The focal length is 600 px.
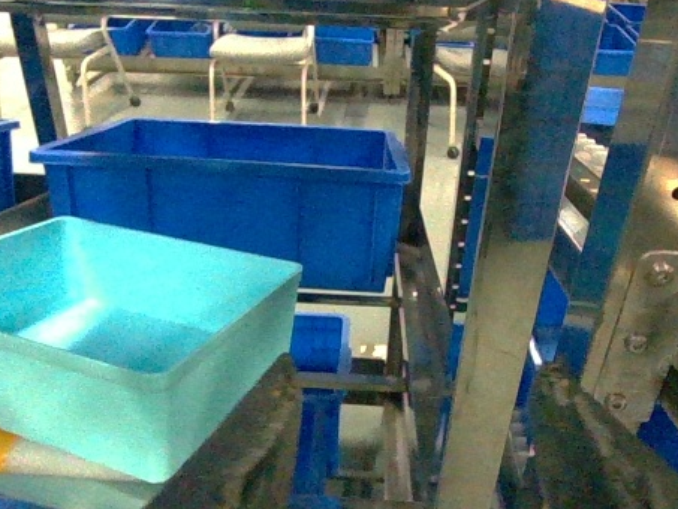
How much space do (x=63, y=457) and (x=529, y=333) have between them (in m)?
0.383

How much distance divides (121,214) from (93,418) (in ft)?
1.291

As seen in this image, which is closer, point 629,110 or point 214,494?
point 214,494

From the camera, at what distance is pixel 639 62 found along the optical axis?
298mm

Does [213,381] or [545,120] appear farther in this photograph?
[213,381]

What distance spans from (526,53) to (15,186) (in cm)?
115.0

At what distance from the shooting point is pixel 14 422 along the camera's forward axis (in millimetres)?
500

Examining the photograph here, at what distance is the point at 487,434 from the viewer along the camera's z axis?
14.19 inches

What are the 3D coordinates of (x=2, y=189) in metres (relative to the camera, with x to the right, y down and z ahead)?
(-0.619, -0.121, 1.117)

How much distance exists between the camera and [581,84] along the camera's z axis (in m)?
0.254

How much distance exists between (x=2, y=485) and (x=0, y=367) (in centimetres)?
8.9

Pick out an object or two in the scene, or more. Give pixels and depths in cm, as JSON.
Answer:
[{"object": "bin", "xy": [80, 313], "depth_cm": 71.1}]

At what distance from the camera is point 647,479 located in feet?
0.234

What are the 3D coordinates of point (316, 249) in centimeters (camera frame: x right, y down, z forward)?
(-2.9, -0.7, 80.4)

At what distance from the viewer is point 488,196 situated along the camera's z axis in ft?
0.932

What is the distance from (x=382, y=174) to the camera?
2.454 ft

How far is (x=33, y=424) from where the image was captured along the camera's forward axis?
1.611 feet

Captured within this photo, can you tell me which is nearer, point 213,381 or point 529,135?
point 529,135
